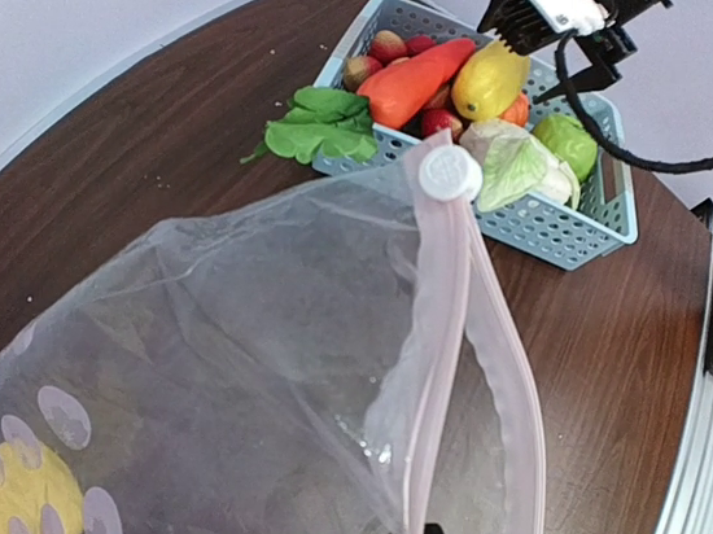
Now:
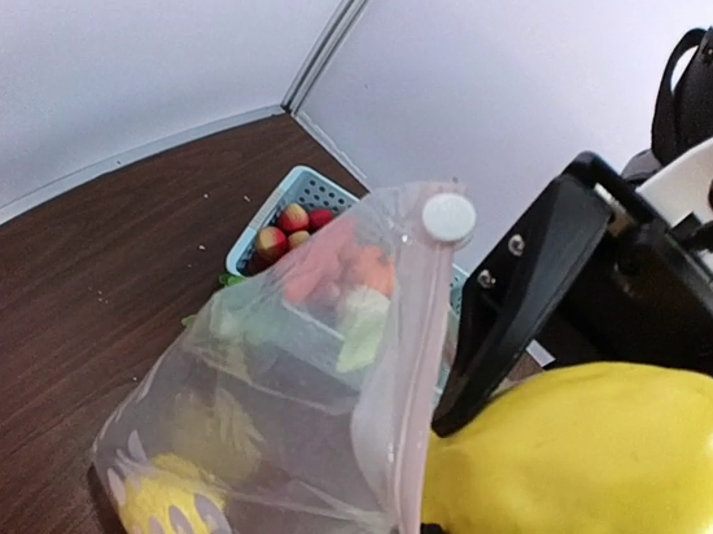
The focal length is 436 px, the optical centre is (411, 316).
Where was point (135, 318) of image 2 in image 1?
[206, 195]
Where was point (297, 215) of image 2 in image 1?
[391, 42]
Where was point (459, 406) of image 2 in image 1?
on the gripper
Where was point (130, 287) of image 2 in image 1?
[195, 162]
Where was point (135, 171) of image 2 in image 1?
[183, 46]
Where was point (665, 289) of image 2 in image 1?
moved
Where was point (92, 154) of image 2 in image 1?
[128, 42]
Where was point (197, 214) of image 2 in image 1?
[267, 71]
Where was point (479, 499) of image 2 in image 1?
moved
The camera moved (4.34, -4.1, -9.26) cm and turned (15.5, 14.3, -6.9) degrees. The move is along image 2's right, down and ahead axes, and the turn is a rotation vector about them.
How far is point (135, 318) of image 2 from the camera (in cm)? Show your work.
In image 1: (206, 195)
Lens distortion: too large to triangulate
Depth: about 38.0 cm
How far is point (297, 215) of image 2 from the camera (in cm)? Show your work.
In image 1: (391, 42)
Lens distortion: too large to triangulate
Depth: about 47.9 cm
